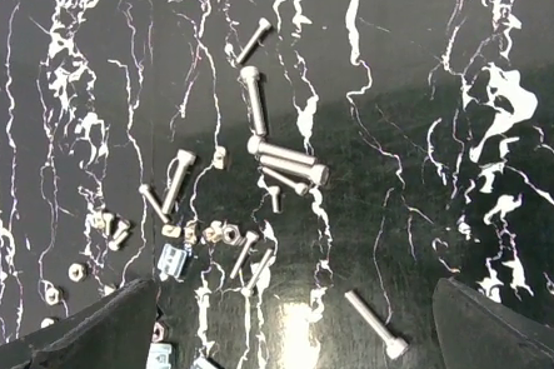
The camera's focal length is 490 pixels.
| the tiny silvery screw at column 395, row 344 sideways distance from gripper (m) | right 0.06 |
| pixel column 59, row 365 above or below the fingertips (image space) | below |
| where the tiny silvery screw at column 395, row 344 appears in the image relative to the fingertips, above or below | below |
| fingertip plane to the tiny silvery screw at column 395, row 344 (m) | 0.05 |
